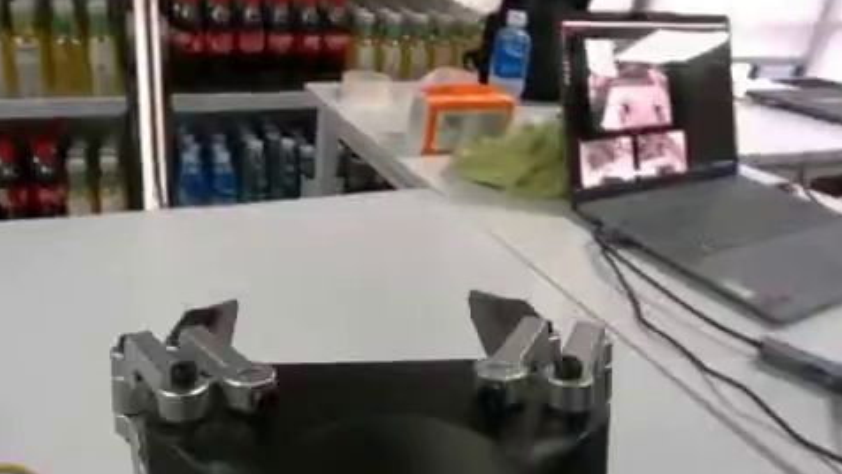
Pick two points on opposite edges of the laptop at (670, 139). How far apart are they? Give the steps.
Physical size ~ 40.9 cm
Endpoints: (573, 20), (813, 313)
Size in the image = sqrt((813 - 573)**2 + (313 - 20)**2) = 379 px
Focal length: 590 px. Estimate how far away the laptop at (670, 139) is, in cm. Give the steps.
Depth = focal length * physical size / size in the image = 590 * 40.9 / 379 = 63.7 cm
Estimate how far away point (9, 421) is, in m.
0.36
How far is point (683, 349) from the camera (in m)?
0.48
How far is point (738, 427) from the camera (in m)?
0.41
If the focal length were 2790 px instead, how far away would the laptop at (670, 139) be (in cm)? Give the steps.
Depth = focal length * physical size / size in the image = 2790 * 40.9 / 379 = 301.1 cm
